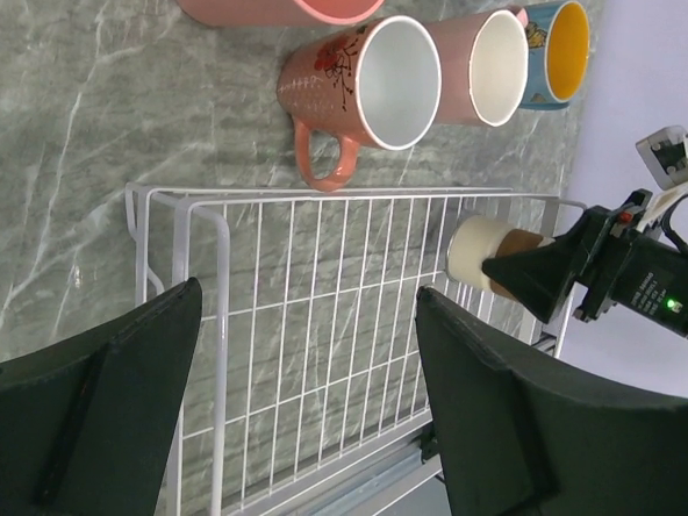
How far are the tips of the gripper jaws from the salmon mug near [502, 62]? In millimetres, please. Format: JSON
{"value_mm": 306}
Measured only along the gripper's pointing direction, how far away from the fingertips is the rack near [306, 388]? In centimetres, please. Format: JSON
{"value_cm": 8.8}
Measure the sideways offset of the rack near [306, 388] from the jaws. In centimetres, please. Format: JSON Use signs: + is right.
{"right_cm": -1.5}
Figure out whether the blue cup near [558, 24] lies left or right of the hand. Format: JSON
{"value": "right"}
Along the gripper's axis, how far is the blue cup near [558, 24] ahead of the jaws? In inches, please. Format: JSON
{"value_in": 13.1}
